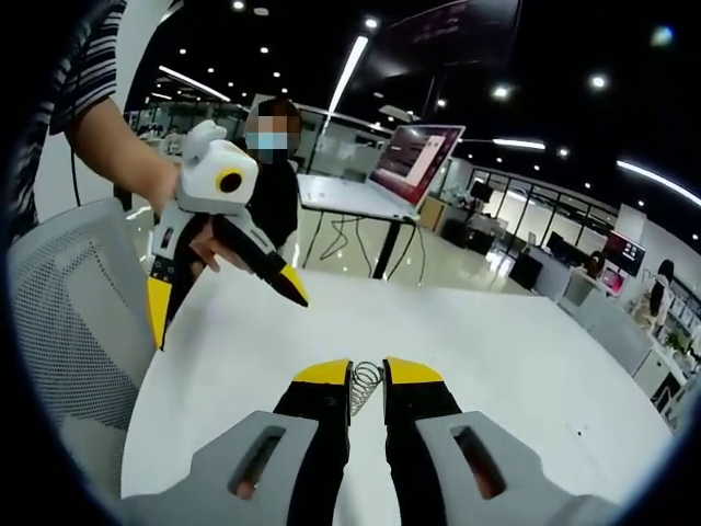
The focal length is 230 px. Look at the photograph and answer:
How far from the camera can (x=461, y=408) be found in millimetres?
237

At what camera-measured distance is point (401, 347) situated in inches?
13.03

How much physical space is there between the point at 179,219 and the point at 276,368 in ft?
0.622

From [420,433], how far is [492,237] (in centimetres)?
500.9

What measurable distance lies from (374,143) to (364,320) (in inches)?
202.54

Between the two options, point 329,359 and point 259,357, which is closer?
point 259,357

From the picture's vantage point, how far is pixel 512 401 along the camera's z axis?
0.820 ft

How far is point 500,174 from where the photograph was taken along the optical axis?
15.257 feet

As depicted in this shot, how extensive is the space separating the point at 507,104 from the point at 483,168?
2.469 meters

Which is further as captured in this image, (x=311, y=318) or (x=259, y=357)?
(x=311, y=318)

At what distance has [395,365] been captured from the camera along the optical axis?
9.6 centimetres

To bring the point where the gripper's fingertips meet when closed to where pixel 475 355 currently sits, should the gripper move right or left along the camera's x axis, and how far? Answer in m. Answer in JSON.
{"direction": "right", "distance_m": 0.199}

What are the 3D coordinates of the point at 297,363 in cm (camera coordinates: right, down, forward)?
(-7.6, 12.5, 25.2)

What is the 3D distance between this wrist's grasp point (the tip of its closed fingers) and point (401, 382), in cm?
4.7

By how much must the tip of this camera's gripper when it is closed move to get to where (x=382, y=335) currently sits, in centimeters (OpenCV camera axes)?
(3.0, 5.8, 22.1)

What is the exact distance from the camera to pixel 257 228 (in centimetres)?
24.4

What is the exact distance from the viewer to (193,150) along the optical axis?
148 mm

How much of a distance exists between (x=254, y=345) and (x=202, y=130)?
0.807 ft

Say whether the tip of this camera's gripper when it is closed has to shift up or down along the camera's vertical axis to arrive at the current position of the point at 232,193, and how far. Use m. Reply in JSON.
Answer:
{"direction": "up", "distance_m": 0.123}

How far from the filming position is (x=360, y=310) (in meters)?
0.394

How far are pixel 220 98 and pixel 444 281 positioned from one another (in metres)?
5.786

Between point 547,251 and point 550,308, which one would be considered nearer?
point 550,308

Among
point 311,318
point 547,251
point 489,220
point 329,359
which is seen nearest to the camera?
point 329,359

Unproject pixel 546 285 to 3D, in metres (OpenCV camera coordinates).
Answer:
(3.322, 0.473, 3.163)

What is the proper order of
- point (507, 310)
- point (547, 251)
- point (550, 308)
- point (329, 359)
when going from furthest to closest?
point (547, 251), point (550, 308), point (507, 310), point (329, 359)

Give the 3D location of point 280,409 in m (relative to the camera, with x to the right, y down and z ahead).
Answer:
(-0.027, 0.051, 0.063)

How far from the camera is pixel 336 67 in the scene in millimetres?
2963
